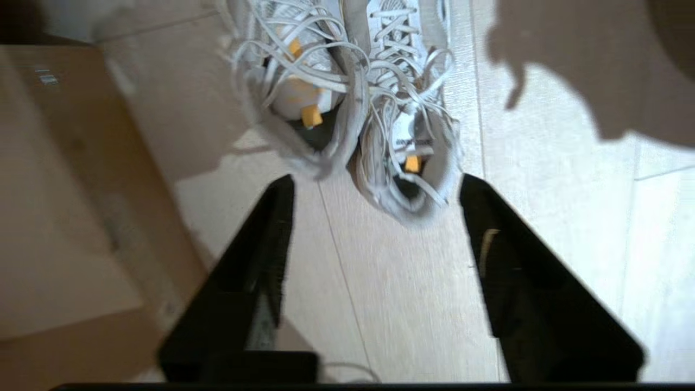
the spot at pixel (208, 140) depth (from camera) - 42.9 centimeters
the spot at pixel (195, 93) z distance from camera - 40.7 centimeters
the spot at pixel (211, 81) camera depth - 40.5 centimeters
point-to-point distance the spot at pixel (76, 260)–the spot at pixel (172, 24) - 32.6 centimeters
further back: the spot at pixel (172, 24) or the spot at pixel (76, 260) - the spot at pixel (76, 260)
camera range to the spot at pixel (604, 76) - 47.5 centimeters
the spot at pixel (89, 355) range from camera - 41.7 centimeters
